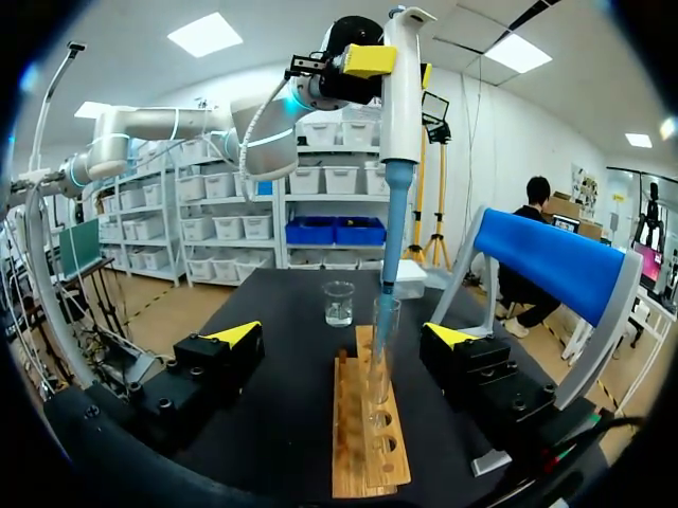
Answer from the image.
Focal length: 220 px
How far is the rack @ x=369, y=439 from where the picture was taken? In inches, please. Looks like 5.7 in.
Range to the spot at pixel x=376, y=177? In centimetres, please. Somewhere near 176.5 cm.
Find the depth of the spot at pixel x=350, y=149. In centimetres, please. Looks like 172.5 cm.
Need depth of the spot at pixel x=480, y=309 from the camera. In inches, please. Somewhere near 19.3 in.
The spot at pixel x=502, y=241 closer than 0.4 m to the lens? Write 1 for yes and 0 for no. 1
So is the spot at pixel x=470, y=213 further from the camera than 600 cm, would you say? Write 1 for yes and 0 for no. 0
